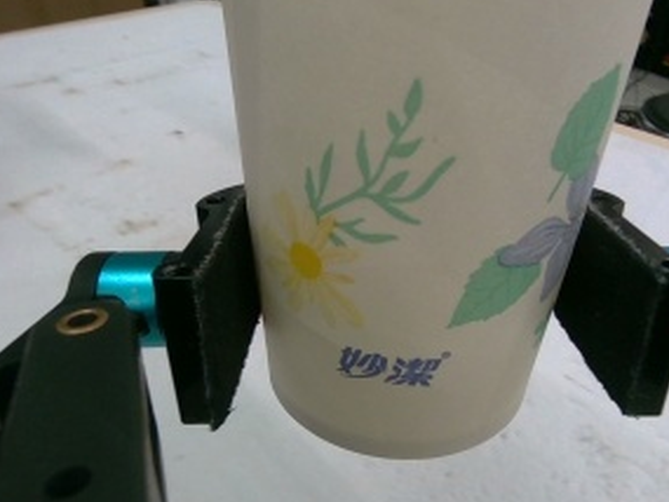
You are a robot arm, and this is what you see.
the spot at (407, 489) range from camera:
0.172 meters.
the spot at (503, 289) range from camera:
0.074 meters.
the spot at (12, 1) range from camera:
1.636 meters.
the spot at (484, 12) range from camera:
0.050 meters.
